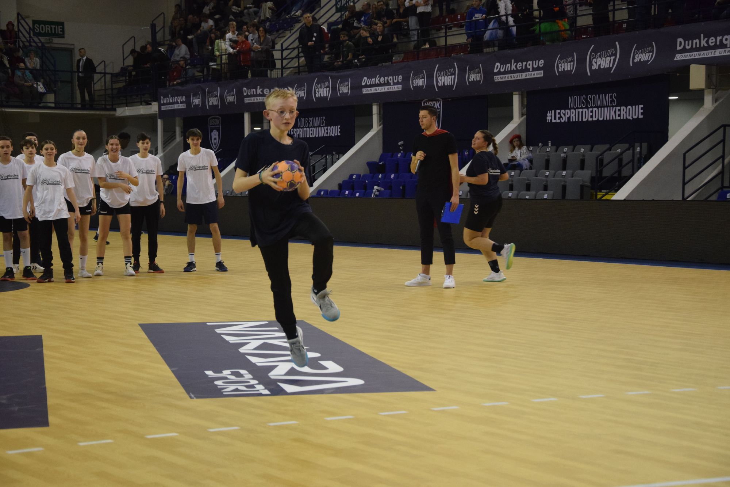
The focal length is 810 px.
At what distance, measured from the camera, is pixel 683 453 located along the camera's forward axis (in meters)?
3.75

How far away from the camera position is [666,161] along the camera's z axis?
594 inches

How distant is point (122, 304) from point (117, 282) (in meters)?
2.18

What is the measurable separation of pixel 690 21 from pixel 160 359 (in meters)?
13.2

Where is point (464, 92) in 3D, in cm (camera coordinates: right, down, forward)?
(230, -348, 1881)

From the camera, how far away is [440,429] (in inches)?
163

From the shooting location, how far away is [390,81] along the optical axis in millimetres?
20453

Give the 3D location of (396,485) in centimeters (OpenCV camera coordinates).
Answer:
(13, 99, 334)

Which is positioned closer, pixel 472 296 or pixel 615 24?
pixel 472 296

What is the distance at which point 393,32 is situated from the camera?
21094 mm

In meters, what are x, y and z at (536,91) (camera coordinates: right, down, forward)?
(3.94, -3.49, 18.72)

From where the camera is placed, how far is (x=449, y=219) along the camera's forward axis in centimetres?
932

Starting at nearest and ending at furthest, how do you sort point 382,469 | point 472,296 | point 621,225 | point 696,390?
point 382,469 → point 696,390 → point 472,296 → point 621,225

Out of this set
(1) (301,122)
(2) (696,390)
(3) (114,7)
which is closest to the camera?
(2) (696,390)

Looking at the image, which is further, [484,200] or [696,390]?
[484,200]

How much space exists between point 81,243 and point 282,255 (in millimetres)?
6889

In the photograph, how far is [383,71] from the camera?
20578 millimetres

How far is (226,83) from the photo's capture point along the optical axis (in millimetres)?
24922

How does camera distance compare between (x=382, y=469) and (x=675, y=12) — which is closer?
(x=382, y=469)

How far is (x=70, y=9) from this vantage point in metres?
32.5

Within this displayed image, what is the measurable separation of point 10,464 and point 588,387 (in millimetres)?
3309

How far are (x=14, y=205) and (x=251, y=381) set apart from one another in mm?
6702

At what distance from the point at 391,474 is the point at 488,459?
497 millimetres
